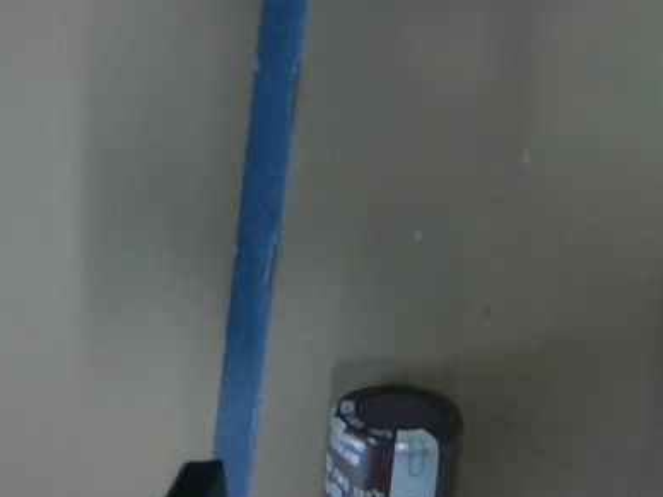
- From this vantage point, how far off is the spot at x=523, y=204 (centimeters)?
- Looks like 19.0 centimeters.
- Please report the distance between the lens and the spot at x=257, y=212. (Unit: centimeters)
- It's about 19.4 centimeters away.
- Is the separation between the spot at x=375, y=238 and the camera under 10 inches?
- Yes
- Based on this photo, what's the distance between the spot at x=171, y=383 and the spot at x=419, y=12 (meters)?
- Roughly 0.110 meters.
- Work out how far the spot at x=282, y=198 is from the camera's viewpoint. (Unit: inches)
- Maybe 7.6 inches.
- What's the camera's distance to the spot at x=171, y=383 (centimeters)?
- 20.6 centimeters, roughly.
